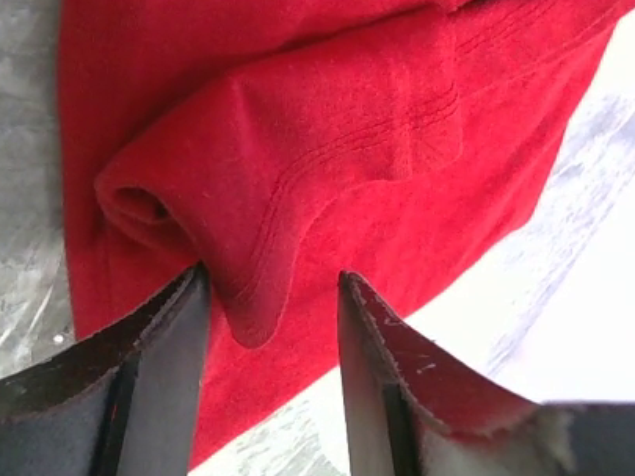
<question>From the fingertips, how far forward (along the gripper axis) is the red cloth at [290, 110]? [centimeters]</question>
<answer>3.8 centimeters</answer>
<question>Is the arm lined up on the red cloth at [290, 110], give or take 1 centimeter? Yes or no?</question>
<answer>no</answer>
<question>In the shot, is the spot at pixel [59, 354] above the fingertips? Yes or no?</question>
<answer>no</answer>
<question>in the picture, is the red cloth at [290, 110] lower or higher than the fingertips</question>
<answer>higher</answer>
